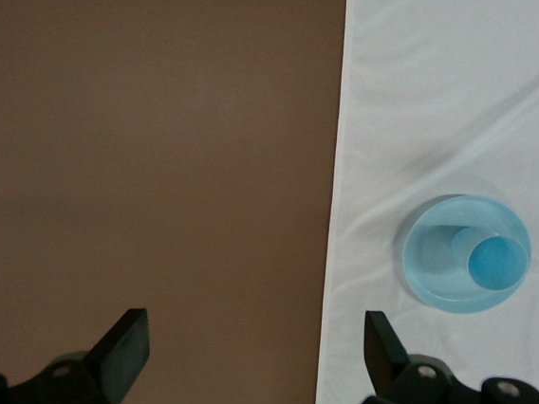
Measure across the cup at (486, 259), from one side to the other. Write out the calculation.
Actual size ≈ 7.2 cm
Edge pixels: (475, 282), (499, 234)
Size in the image = √((499 − 475)² + (282 − 234)²) = 54 px
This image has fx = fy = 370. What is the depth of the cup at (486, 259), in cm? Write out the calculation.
Depth = focal length × actual size / size in the image = 370 × 7.2 / 54 = 49.3 cm
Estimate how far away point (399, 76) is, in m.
0.524
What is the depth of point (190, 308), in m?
0.614
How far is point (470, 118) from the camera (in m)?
0.525
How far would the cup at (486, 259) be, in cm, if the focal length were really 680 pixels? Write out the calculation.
Depth = focal length × actual size / size in the image = 680 × 7.2 / 54 = 90.7 cm
